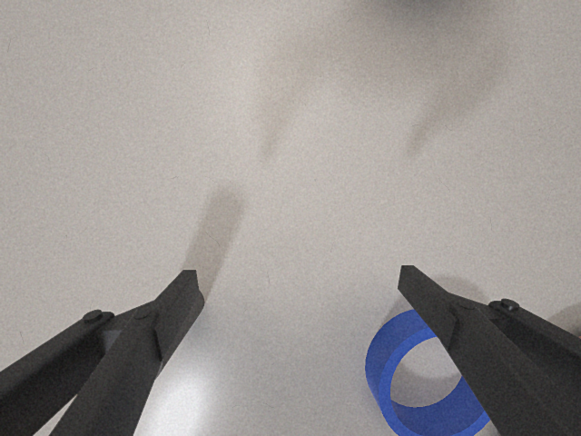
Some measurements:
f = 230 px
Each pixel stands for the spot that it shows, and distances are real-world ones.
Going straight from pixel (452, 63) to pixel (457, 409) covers 0.262 m.
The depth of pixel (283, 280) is 0.171 m.
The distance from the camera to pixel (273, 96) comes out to 0.160 m.
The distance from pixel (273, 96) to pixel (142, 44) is 0.093 m.
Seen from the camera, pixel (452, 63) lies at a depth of 0.167 m.
